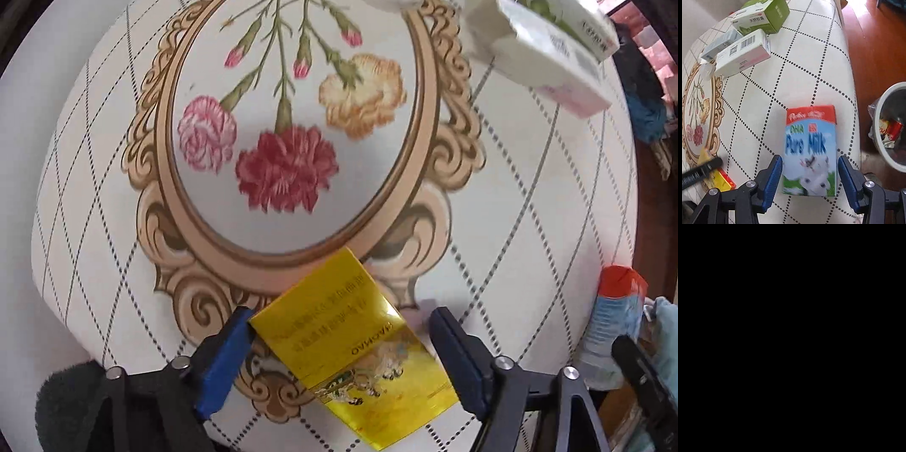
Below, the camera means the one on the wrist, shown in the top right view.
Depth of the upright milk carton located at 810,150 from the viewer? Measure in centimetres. 11.0 cm, roughly.
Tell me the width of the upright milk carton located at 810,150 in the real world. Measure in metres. Roughly 0.045 m.
